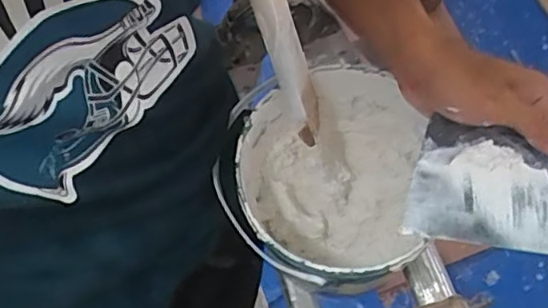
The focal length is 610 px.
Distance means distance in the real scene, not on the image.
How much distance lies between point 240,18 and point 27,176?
303mm

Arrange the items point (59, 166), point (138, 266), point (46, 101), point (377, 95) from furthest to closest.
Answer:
point (377, 95), point (138, 266), point (59, 166), point (46, 101)

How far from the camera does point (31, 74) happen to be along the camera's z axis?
305mm

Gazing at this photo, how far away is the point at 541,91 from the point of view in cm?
42.7

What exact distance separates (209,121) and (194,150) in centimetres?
3.3

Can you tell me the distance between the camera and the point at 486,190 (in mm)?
442

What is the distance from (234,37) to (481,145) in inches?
11.33

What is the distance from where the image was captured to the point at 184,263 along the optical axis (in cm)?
54.5

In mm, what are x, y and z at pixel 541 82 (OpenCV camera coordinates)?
(187, -50, 429)

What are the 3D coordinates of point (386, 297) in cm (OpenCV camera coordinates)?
(50.3, 63.9, 273.5)

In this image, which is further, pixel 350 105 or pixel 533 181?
pixel 350 105

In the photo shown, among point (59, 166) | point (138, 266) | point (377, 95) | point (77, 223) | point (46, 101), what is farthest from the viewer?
point (377, 95)

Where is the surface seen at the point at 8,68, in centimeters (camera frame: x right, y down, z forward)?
(-12.3, -4.0, 28.7)

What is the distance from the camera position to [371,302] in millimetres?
2792

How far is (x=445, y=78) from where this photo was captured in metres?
0.434

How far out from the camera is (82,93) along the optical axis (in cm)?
34.6

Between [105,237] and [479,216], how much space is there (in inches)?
10.61

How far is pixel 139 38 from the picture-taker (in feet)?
1.222

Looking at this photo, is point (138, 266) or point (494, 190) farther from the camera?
point (138, 266)

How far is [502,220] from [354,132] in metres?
0.202

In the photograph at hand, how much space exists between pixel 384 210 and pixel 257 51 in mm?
213

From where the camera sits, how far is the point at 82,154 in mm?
384
